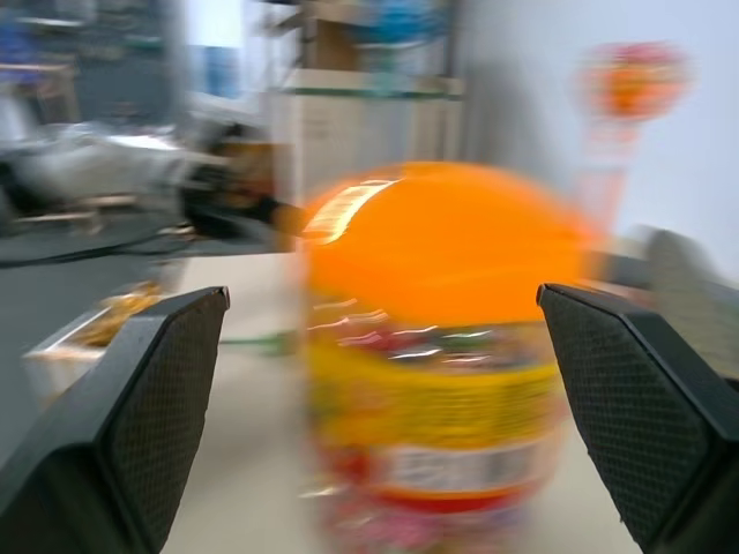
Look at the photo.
Need depth of the point at (155,403) from the camera. Give it in cm.
6.6

Next, the distance between the point at (602,323) and the point at (587,438). Give it in cm.
2.2

distance the point at (186,403) and the point at (155,403)
Give it in cm.
1.1

What depth does the camera see the point at (57,146) at? Give it in cm.
37.0

Estimate how far the point at (57,146) lies from the point at (567,294) in the physical scene. Give it in cm.
41.9

camera to the point at (216,314) distance pls
Give it in cm.
9.6

Could you estimate how far the point at (186,403) is from the camera? Give it in cm.
7.6

Say the depth of the point at (587,438). Give it in cm.
8.2

